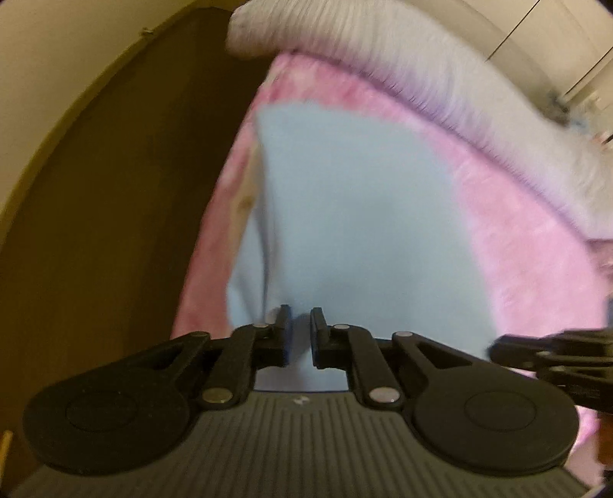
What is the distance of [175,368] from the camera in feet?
0.226

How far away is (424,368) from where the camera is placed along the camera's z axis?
6.9 cm

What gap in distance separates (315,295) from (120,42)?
1.532 meters

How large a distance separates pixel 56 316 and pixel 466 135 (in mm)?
1274

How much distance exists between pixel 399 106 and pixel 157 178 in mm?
830

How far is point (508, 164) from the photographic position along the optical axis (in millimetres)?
573

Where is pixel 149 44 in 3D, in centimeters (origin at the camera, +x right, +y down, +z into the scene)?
(-82.9, -112.1, 114.0)

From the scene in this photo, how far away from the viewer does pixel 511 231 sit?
55.1cm

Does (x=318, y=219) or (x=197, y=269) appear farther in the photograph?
(x=197, y=269)

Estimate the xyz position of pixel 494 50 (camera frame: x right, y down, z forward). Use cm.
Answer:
(122.6, -123.5, 117.4)

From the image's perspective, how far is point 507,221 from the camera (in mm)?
556

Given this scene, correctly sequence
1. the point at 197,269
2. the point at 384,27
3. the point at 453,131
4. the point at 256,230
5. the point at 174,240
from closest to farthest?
the point at 256,230, the point at 197,269, the point at 384,27, the point at 453,131, the point at 174,240

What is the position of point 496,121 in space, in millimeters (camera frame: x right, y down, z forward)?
(473, -302, 525)

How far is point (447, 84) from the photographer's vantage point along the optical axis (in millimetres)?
489

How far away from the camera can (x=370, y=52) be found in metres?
0.464

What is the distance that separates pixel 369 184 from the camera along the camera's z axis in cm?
22.2

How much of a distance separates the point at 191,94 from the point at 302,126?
1.161 metres

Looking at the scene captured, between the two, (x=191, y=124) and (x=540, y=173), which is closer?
(x=540, y=173)

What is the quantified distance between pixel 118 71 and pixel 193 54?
404 millimetres

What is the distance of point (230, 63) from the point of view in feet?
4.062

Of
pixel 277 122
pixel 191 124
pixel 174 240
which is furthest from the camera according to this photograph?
pixel 191 124

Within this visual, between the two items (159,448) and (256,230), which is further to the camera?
(256,230)

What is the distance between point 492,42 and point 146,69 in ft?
6.543
